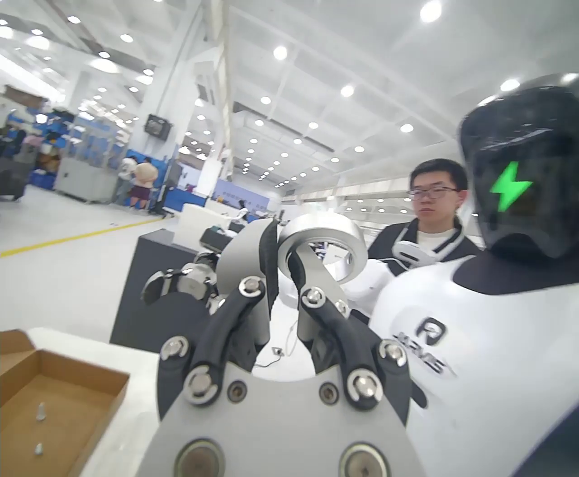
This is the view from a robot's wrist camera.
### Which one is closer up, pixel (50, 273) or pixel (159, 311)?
Pixel (159, 311).

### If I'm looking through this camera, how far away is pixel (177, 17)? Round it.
About 4.4 metres.

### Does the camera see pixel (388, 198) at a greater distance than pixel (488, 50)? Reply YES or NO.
YES.

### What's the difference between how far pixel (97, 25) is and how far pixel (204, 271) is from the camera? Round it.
About 4.3 metres.

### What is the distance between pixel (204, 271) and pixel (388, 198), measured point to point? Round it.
About 8.0 metres.

